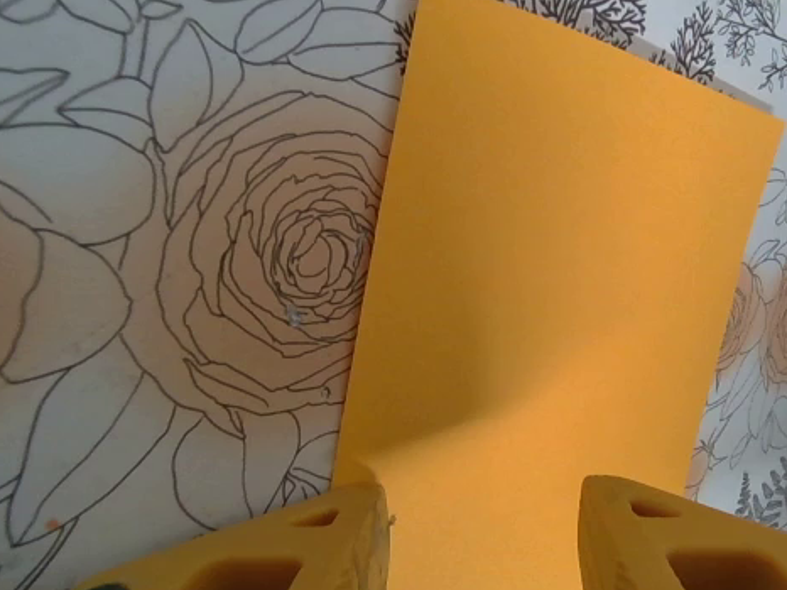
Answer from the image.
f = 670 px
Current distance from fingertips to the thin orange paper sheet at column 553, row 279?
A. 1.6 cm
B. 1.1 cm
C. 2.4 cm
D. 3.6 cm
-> D.
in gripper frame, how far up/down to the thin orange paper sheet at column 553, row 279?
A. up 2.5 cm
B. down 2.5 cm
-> A.
